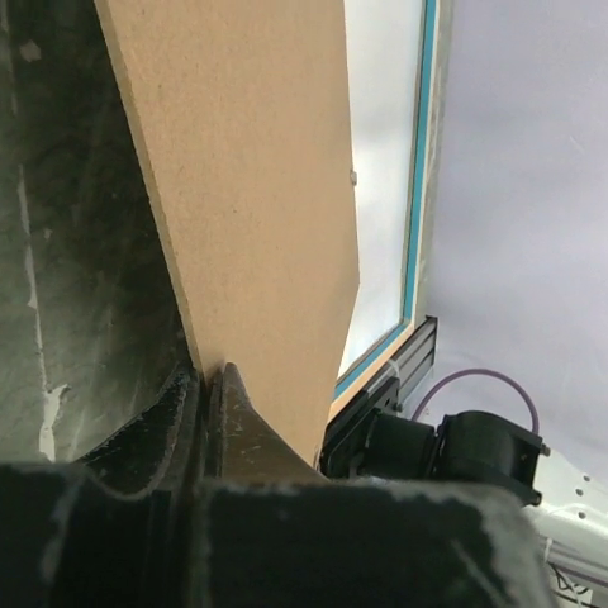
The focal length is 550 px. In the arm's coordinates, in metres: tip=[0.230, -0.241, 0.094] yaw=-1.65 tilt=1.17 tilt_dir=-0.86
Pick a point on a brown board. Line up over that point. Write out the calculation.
Brown board: pixel (229, 69)
Going straight down, the gripper lands at: (14, 333)
Gap right in the image ≈ 0.020 m
Gap up in the image ≈ 0.083 m
Image right, in the arm's axes = (cos(yaw), sin(yaw)) = (cos(-1.65), sin(-1.65)) = (-0.079, -0.997)
Image up, in the arm's axes = (-sin(yaw), cos(yaw)) = (0.997, -0.079)
Move = gap right × image right + gap up × image up = 0.020 × (-0.079, -0.997) + 0.083 × (0.997, -0.079) = (0.081, -0.026) m
Goal = tip + move = (0.230, -0.241) + (0.081, -0.026) = (0.311, -0.267) m
Length of the move = √(0.081² + (-0.026)²) = 0.085 m
Lined up to begin with (within 0.02 m)? 0.085 ≥ 0.02, so no
